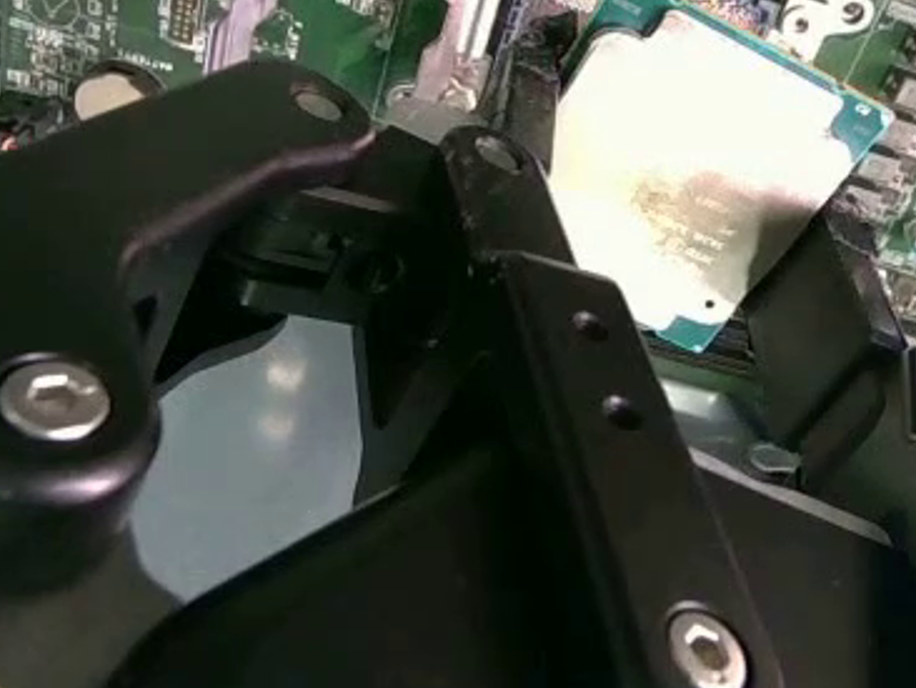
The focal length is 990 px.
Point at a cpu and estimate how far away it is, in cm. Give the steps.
Position in the image: (697, 193)
Edge pixels: (559, 102), (796, 236)
Span in the image = √((796 − 559)² + (236 − 102)²) = 272 px
Real span ≈ 4.2 cm
Depth = focal length × real span ÷ span in the image = 990 × 4.2 ÷ 272 = 15.3 cm
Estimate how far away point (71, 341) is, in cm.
6.8
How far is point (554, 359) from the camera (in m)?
0.083
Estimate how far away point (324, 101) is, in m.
0.108
